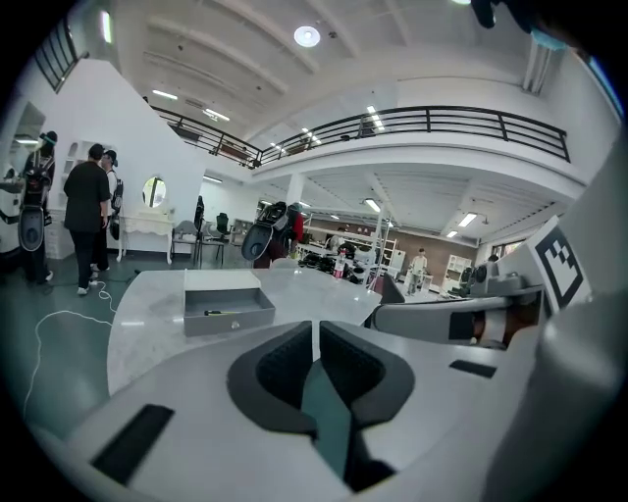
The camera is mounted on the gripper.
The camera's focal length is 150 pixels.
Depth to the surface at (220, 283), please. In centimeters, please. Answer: 42.1cm.
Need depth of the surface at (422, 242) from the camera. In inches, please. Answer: 206.5in.
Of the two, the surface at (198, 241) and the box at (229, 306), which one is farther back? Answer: The surface at (198, 241).
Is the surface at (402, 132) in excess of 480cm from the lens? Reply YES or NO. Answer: NO.
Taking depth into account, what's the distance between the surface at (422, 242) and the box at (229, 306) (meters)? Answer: 6.746m.
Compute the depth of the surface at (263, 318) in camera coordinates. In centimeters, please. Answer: 38.0cm.
